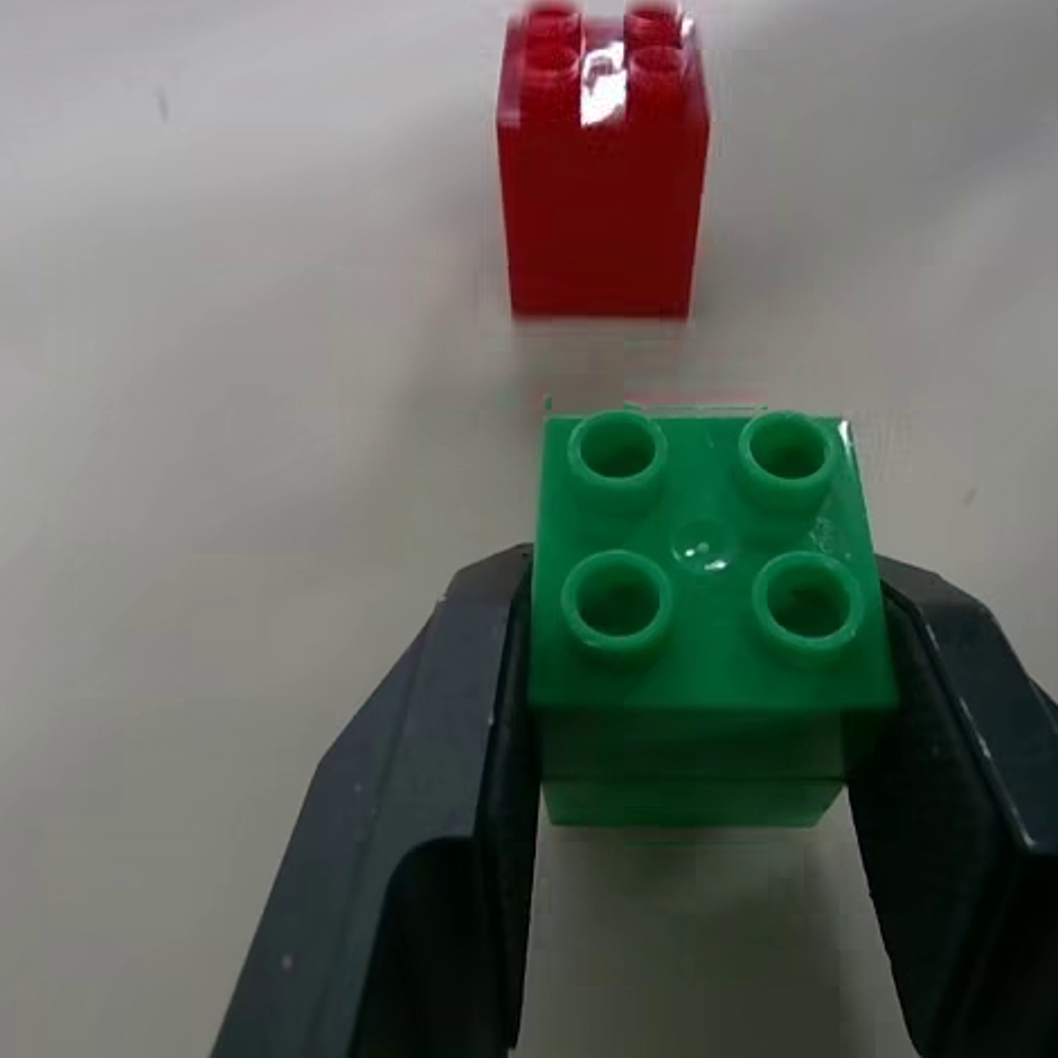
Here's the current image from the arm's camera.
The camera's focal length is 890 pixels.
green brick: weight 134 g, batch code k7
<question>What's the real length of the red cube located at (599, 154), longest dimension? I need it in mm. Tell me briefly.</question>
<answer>close to 53 millimetres</answer>
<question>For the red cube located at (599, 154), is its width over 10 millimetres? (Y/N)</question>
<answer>Y</answer>
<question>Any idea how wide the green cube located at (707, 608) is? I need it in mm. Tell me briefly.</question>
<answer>Close to 31 millimetres.</answer>
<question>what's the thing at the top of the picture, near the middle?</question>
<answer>a red toy brick</answer>
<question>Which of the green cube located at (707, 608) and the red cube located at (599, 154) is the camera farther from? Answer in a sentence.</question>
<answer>It's the red cube.</answer>
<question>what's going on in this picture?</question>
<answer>two dark gripper fingers are gripping a green studded toy brick above a whitish surface, and a red brick sits further ahead.</answer>
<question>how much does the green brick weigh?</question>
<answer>134 g</answer>
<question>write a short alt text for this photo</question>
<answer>a black gripper holds a green toy block, with a red one in front of it on a pale surface.</answer>
